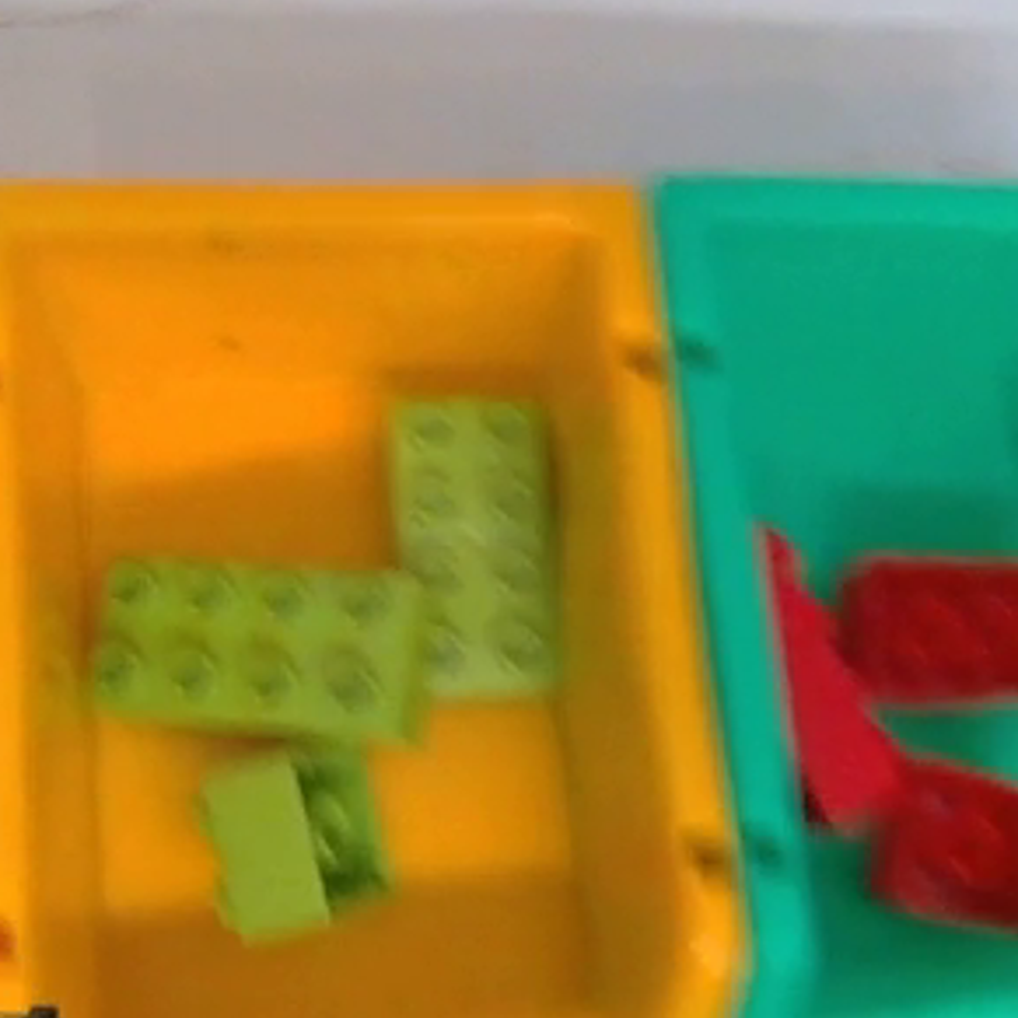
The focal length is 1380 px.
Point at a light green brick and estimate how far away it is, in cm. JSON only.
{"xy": [470, 463], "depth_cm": 29.1}
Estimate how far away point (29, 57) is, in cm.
31.4
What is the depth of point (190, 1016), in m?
0.275
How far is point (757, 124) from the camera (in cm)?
35.3
